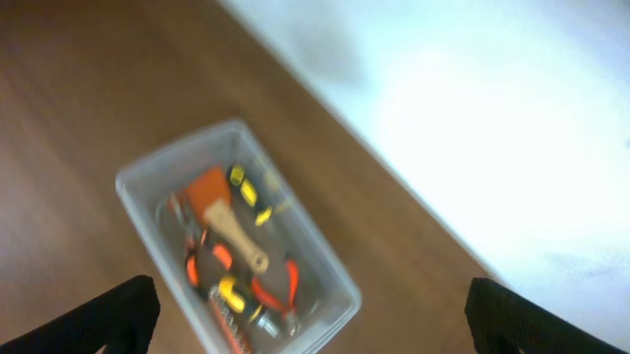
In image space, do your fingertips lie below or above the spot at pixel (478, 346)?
above
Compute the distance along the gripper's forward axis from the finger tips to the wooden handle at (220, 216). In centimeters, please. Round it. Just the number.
35
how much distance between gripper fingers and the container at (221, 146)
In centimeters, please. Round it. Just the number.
43
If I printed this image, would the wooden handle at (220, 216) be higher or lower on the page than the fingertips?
higher
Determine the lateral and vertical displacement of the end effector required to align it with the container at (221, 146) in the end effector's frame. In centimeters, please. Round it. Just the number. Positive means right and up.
[-14, -9]
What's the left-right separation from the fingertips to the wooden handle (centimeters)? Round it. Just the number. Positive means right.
-15
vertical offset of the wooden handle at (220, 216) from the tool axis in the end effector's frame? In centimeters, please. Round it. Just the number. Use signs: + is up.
-19
